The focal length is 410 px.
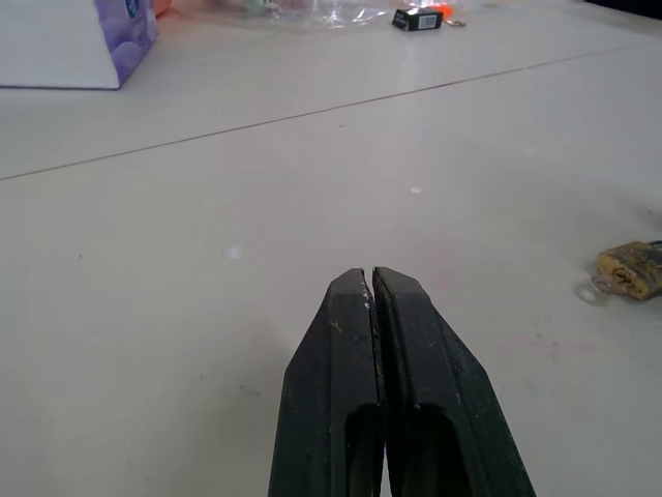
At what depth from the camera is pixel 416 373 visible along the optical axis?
0.207 ft

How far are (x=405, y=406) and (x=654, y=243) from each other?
16.3 centimetres

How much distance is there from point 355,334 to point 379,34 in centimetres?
40.1

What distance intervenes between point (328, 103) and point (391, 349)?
235mm

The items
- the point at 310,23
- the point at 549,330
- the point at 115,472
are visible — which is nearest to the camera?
the point at 115,472

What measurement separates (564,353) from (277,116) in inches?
7.98

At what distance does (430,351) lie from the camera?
0.217 ft

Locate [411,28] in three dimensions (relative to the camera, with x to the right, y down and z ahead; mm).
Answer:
(81, -227, 412)

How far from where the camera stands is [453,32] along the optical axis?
0.42 m

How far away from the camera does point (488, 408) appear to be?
0.200 feet

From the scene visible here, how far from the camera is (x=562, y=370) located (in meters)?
0.13

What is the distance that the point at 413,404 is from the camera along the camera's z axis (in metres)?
0.06

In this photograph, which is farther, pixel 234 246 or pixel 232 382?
pixel 234 246

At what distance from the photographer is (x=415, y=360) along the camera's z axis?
65mm

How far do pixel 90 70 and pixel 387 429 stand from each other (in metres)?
0.31

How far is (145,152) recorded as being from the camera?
22.1cm

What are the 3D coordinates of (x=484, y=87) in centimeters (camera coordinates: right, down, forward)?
(11.7, -12.5, 30.9)

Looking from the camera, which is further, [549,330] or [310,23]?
[310,23]

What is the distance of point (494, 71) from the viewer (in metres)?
0.34

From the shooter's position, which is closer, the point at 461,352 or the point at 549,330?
the point at 461,352

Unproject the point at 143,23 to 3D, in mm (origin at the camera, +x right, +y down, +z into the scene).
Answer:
(-154, -186, 327)

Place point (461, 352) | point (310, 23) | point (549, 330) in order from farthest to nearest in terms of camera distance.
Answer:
point (310, 23) > point (549, 330) > point (461, 352)

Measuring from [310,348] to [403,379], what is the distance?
1.6cm
